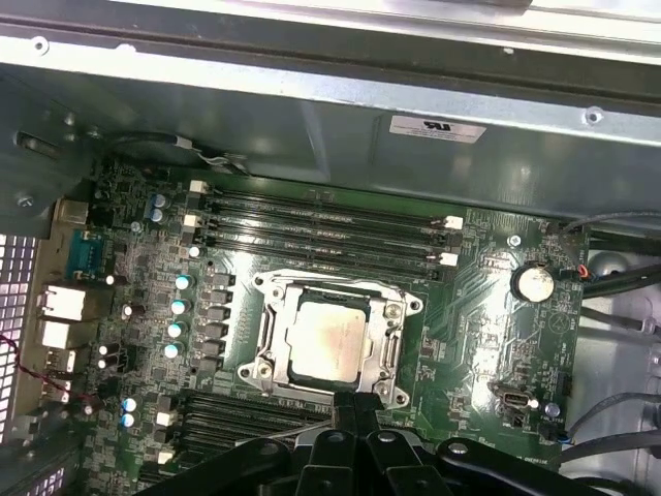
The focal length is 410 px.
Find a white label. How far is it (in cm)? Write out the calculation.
Location: (414, 126)
Opposite edges: (390, 123), (480, 135)
Span in pixels = sqrt((480 - 390)**2 + (135 - 123)**2) = 91 px
Real span ~ 3.1 cm
Depth = focal length * real span / span in pixels = 410 * 3.1 / 91 = 14.0 cm
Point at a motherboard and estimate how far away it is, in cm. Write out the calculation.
Location: (264, 297)
Opposite edges: (95, 327), (571, 367)
Span in pixels = sqrt((571 - 95)**2 + (367 - 327)**2) = 478 px
Real span ~ 29.5 cm
Depth = focal length * real span / span in pixels = 410 * 29.5 / 478 = 25.3 cm
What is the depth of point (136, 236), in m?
0.26
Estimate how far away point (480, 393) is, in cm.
24.4
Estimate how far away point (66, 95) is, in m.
0.17
